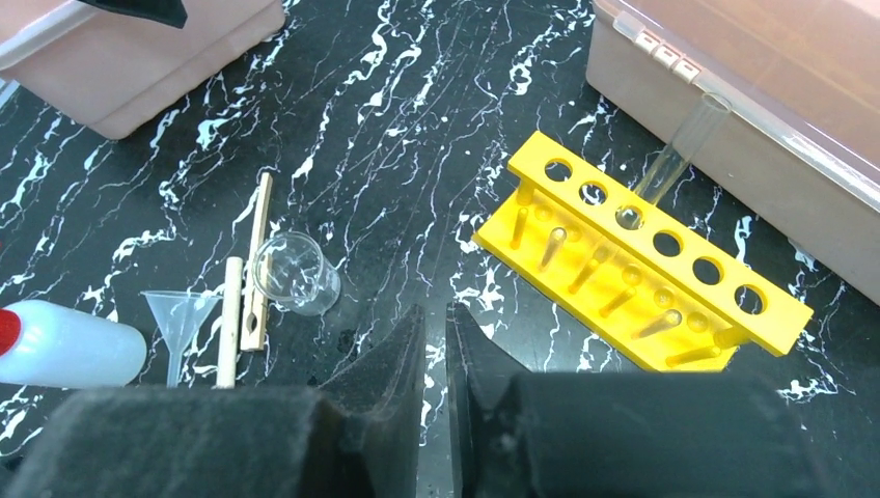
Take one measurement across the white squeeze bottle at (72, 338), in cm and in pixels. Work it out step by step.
Real size ≈ 5.8 cm
Edges: (69, 387), (74, 310)
Size in pixels = √((74 − 69)² + (387 − 310)²) = 77 px
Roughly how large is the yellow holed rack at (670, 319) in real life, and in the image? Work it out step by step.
Real size ≈ 22.1 cm
Edges: (510, 196), (737, 345)
Size in pixels = √((737 − 510)² + (345 − 196)²) = 272 px
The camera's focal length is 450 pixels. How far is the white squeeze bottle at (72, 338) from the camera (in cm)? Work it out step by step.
Depth = focal length × real size / size in pixels = 450 × 5.8 / 77 = 33.9 cm
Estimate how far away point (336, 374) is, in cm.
8.7
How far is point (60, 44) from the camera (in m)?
0.377
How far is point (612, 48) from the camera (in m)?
0.408
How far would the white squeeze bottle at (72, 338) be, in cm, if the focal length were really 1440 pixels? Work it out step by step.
Depth = focal length × real size / size in pixels = 1440 × 5.8 / 77 = 108.5 cm
